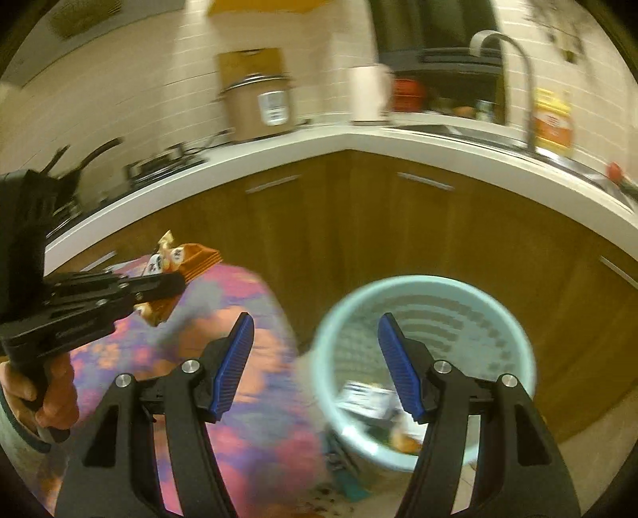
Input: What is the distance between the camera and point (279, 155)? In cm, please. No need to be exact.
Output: Seen from the camera, point (279, 155) lies at a depth of 56 centimeters.
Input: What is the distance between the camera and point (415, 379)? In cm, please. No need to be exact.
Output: Seen from the camera, point (415, 379) lies at a depth of 7 centimeters.
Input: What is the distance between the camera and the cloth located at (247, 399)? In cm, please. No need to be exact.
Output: Seen from the camera, the cloth located at (247, 399) lies at a depth of 17 centimeters.
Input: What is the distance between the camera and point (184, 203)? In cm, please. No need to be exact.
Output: Seen from the camera, point (184, 203) lies at a depth of 49 centimeters.
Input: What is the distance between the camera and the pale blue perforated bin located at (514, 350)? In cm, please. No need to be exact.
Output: Seen from the camera, the pale blue perforated bin located at (514, 350) lies at a depth of 22 centimeters.
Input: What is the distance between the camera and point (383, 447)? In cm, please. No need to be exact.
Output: Seen from the camera, point (383, 447) lies at a depth of 16 centimeters.
